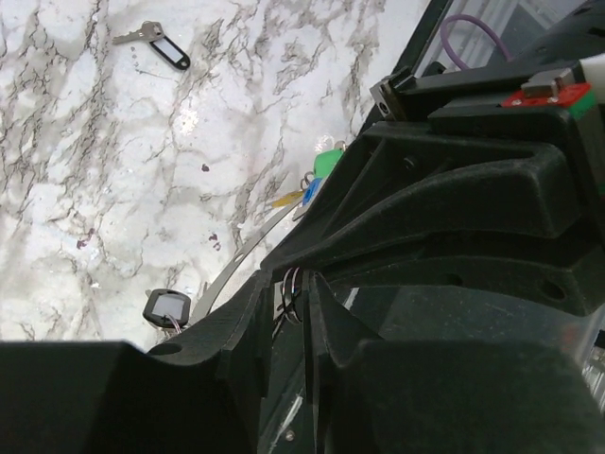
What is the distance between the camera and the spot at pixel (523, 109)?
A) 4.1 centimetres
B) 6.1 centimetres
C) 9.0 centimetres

C)

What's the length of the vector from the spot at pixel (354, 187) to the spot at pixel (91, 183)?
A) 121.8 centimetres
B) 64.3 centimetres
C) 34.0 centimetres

C)

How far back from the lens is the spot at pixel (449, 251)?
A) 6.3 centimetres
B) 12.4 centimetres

B)

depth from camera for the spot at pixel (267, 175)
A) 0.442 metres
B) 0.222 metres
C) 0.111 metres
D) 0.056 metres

A)

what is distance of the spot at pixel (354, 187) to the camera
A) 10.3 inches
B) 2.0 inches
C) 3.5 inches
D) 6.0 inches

D)

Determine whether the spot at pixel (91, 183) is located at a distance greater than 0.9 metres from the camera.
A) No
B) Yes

A)

